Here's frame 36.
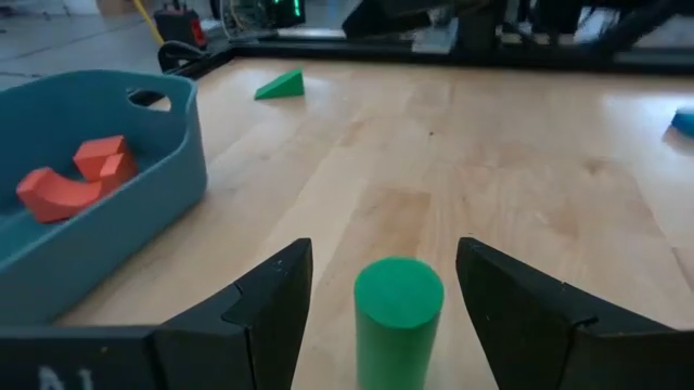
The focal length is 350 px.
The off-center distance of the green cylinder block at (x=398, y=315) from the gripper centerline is 5 millimetres right.
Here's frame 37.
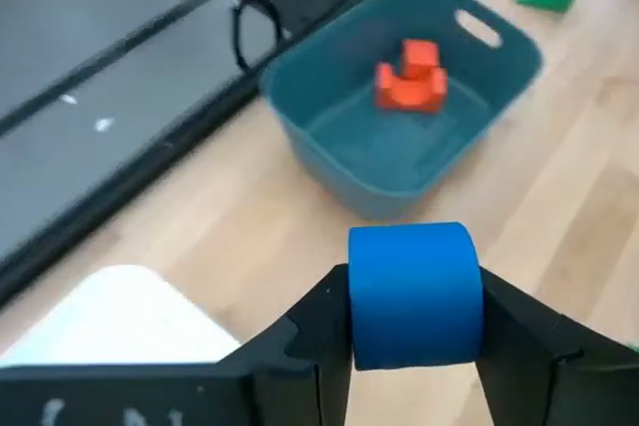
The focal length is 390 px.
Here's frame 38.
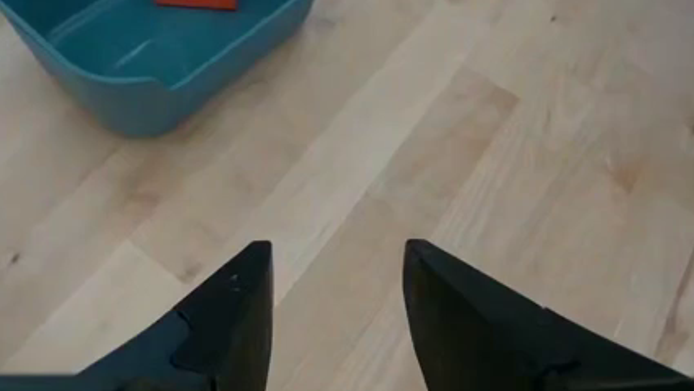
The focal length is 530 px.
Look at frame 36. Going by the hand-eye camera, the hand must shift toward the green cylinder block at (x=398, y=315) down.
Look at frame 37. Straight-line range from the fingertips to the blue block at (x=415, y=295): 27 millimetres.
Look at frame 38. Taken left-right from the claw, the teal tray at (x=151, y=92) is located 83 millimetres left.
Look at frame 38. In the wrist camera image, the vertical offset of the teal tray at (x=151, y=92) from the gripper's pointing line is 2 millimetres up.
